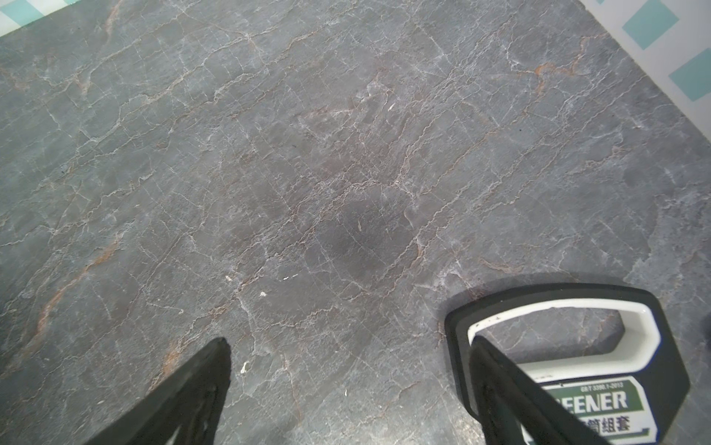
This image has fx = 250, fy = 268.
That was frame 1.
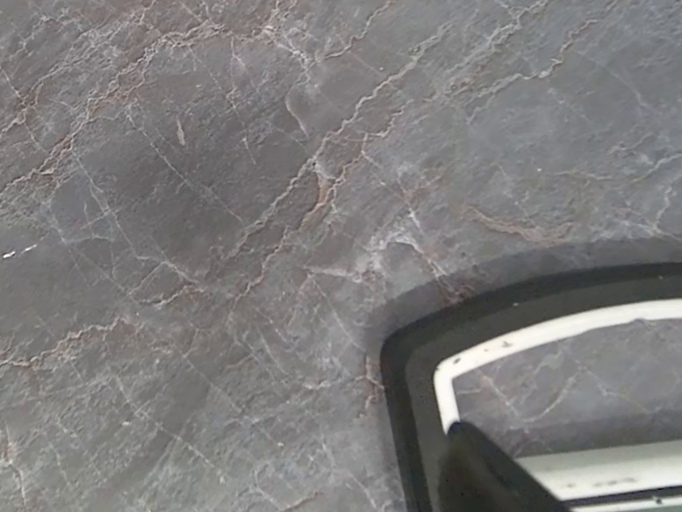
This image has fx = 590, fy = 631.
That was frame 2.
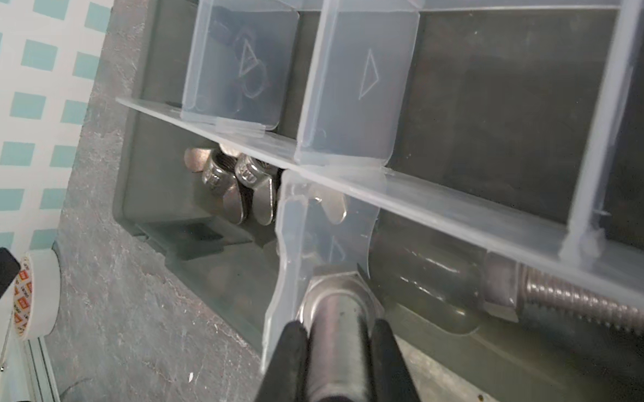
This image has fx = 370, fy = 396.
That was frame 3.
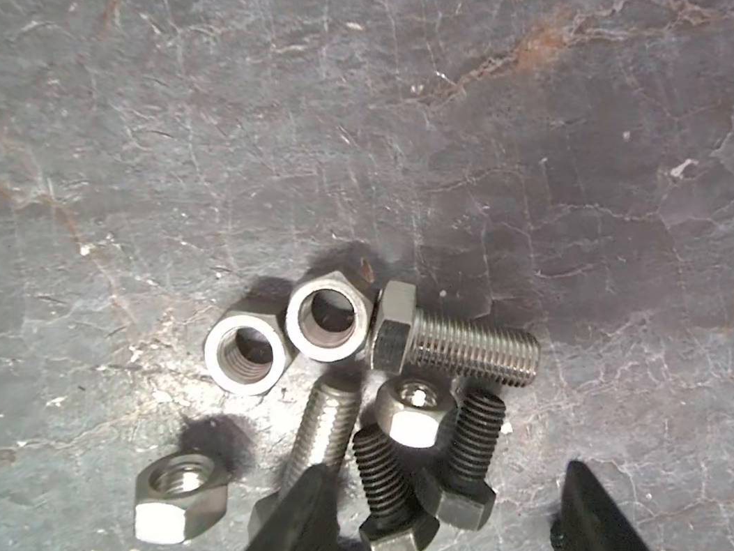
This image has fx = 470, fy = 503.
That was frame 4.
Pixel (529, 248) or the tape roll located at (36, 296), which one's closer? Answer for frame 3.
Pixel (529, 248) is nearer the lens.

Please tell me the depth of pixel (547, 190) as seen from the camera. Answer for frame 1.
Pixel (547, 190) sits about 18.6 cm away.

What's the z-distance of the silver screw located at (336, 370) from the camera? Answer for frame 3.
The camera is 7.8 cm from the silver screw located at (336, 370).

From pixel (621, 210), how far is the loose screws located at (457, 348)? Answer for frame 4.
Estimated: 6.4 cm.

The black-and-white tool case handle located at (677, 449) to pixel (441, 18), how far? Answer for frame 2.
Straight line: 12.6 cm.

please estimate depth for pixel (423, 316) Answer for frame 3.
Close to 14.7 cm.

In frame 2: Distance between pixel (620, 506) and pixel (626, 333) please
4.3 cm

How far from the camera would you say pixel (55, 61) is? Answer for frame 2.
It's 17.5 cm away.

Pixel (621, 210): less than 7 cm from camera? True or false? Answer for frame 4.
False

